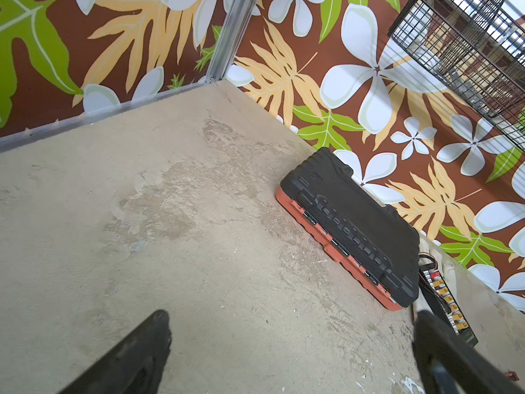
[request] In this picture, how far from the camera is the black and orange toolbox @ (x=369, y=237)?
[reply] 39.4 centimetres.
